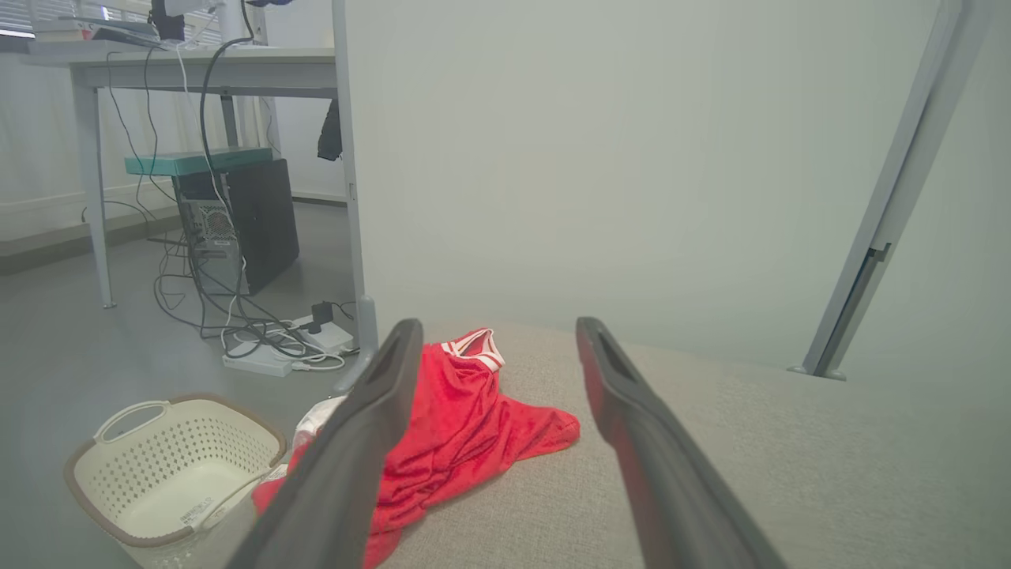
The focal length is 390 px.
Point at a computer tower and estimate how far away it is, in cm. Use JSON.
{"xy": [254, 186], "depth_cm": 140.3}
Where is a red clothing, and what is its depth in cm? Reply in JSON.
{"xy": [475, 431], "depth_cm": 32.0}
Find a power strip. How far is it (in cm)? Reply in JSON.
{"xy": [261, 362], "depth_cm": 107.3}
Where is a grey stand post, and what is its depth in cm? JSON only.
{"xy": [879, 242], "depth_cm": 65.5}
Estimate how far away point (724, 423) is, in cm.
38.0
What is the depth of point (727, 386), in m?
0.447
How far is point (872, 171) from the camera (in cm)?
61.2
